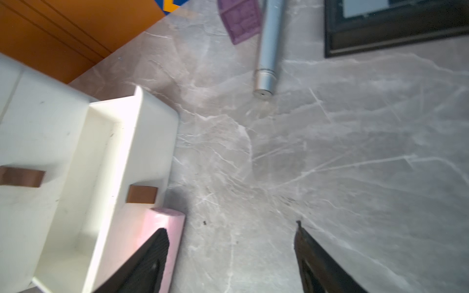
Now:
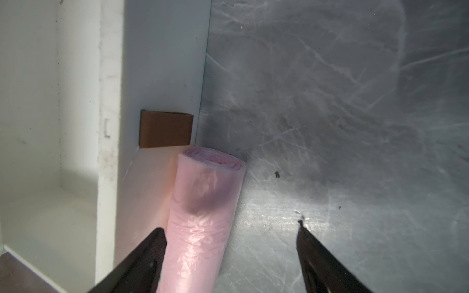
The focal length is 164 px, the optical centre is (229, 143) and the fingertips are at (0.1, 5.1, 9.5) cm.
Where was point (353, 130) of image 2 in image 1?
[238, 192]
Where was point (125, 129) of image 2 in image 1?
[121, 192]
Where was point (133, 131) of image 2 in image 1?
[124, 194]
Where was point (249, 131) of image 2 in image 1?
[191, 196]
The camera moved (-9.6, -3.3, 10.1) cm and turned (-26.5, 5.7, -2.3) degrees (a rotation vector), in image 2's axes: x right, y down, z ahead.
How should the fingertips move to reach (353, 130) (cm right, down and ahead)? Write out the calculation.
Same point in image 1: (238, 192)
Lens distortion: small
Corrected for the turn = (238, 192) rotated by (26.5, -5.7, 2.3) degrees = (221, 114)
Shift in x = 221 − 353 = -132 px
Pixels from centre = 221 − 229 = -8 px
Depth = (focal length × move right − pixels from centre × move ahead) ÷ shift = (164 × (-9.6) − (-8) × 10.1) ÷ (-132) = (-1574.4 − (-80.8)) ÷ (-132) = -1493.6 ÷ (-132) = 11.3 cm
Right of the camera = (x − centre x) × depth ÷ focal length = (353 − 229) × 11.3 ÷ 164 = 8.5 cm
Down from the camera = (y − centre y) × depth ÷ focal length = (130 − 143) × 11.3 ÷ 164 = -0.9 cm
Offset = (right, down, depth) − fingertips = (8.5, -0.9, 11.3) − (0.1, 5.1, 9.5) = (8.4, -6.0, 1.8) cm
Would closing now pinch that exact spot? no
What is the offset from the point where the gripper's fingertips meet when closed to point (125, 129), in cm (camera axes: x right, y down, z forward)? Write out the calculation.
Same point in image 1: (121, 192)
Lens distortion: small, but non-square pixels can throw off triangulation
Depth ≈ 8.3 cm
Right of the camera = (x − centre x) × depth ÷ focal length = (125 − 229) × 8.3 ÷ 164 = -5.3 cm
Down from the camera = (y − centre y) × depth ÷ focal length = (129 − 143) × 8.3 ÷ 164 = -0.7 cm
Offset = (right, down, depth) − fingertips = (-5.3, -0.7, 8.3) − (0.1, 5.1, 9.5) = (-5.4, -5.8, -1.2) cm
Would closing now pinch that exact spot? no
